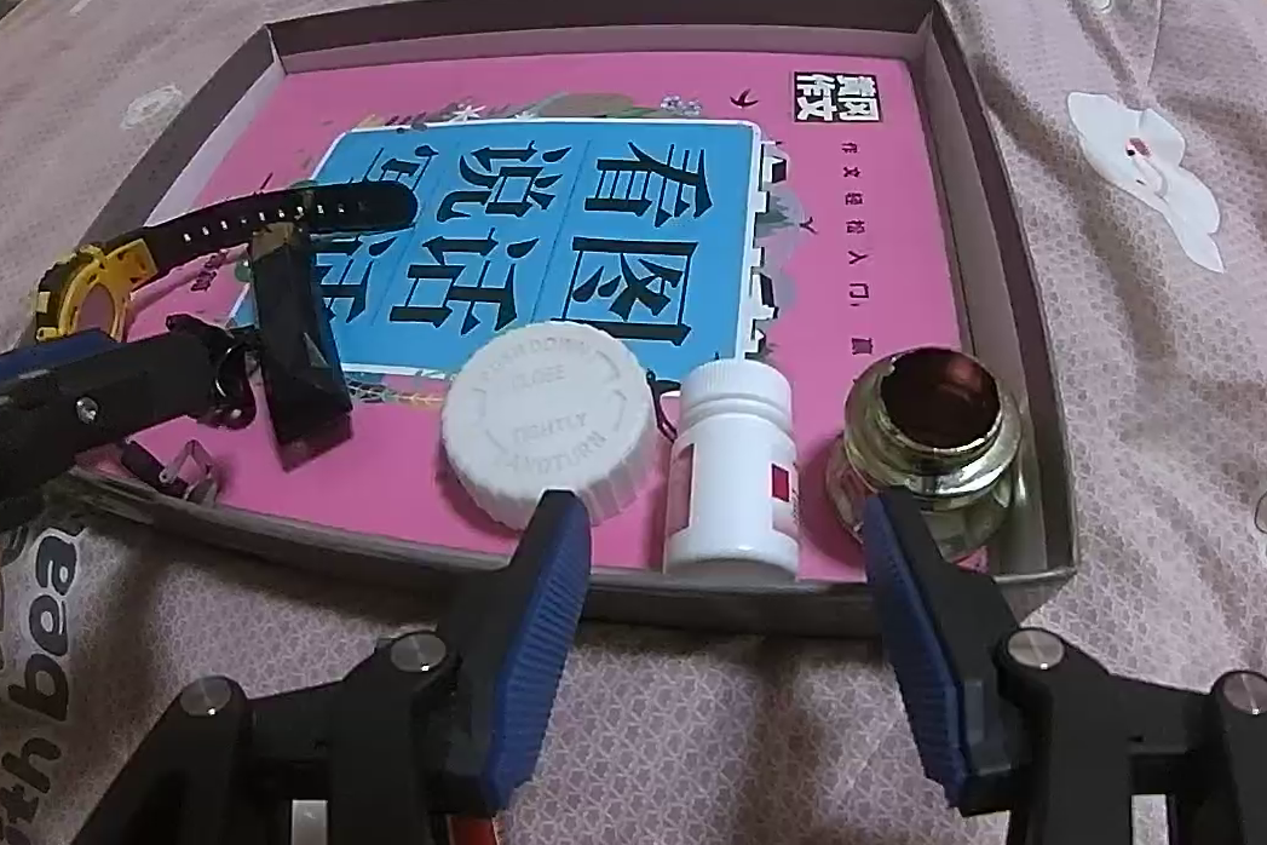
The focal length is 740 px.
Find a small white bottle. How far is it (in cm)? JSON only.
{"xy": [736, 463], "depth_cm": 14.3}
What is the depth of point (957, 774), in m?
0.063
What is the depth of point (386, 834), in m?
0.048
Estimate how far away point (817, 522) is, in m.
0.161
